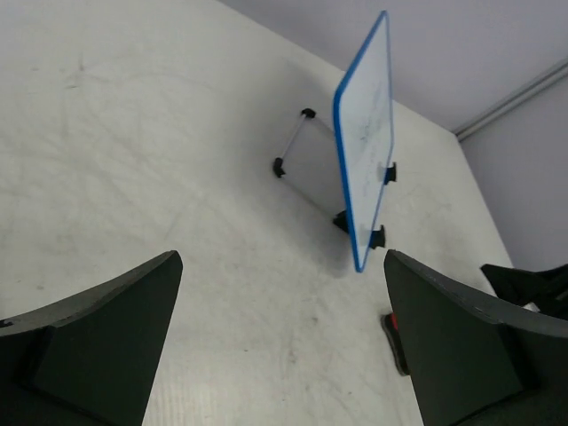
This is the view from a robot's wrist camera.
The distance from the camera to pixel (349, 78) is 30.3cm.
The range from the camera to pixel (379, 119) is 45.1cm.
distance from pixel (349, 78) to pixel (371, 170) is roughly 13.8cm
